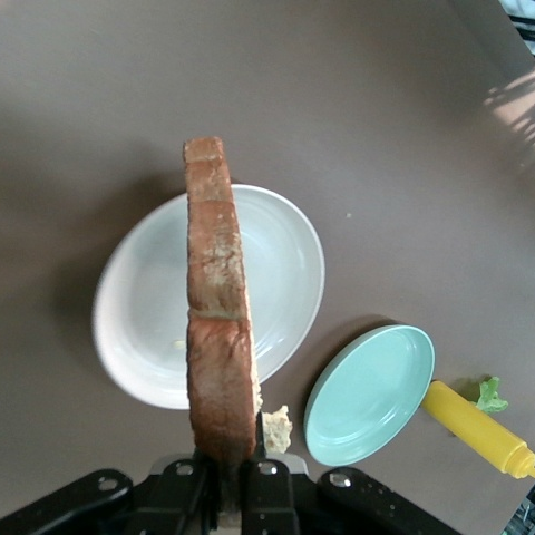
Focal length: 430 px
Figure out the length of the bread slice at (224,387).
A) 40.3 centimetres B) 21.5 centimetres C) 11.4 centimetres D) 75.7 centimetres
C)

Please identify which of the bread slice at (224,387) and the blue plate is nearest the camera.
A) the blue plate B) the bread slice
B)

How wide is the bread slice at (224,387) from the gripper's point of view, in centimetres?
1.7 centimetres

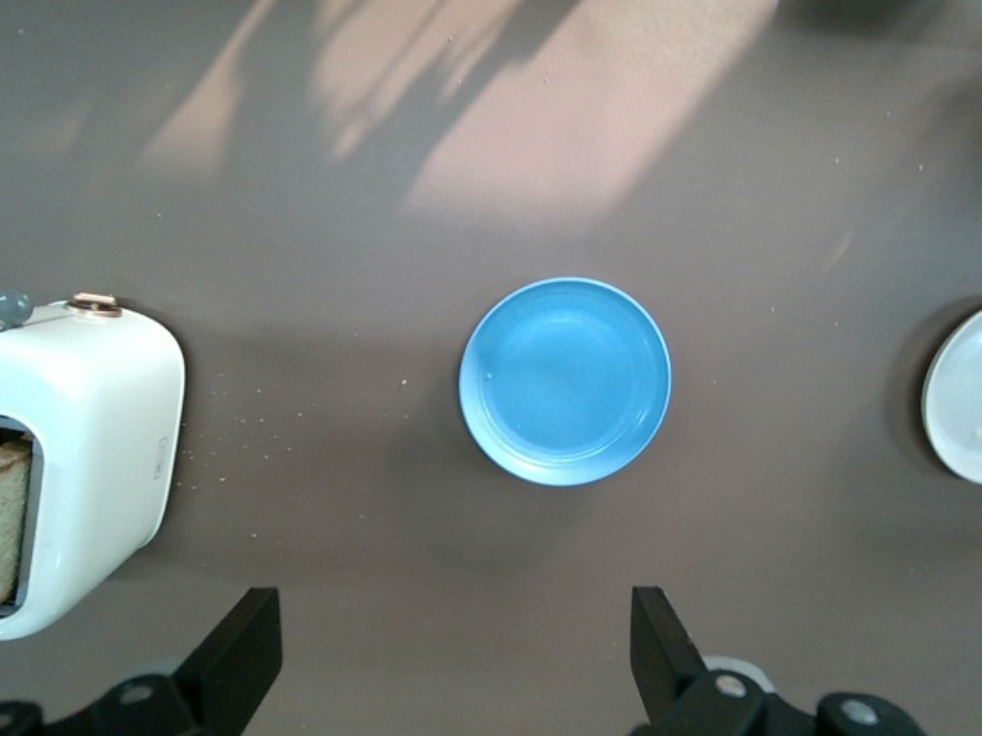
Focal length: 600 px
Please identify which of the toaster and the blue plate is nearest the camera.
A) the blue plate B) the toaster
B)

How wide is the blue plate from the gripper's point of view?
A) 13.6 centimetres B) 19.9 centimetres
B)

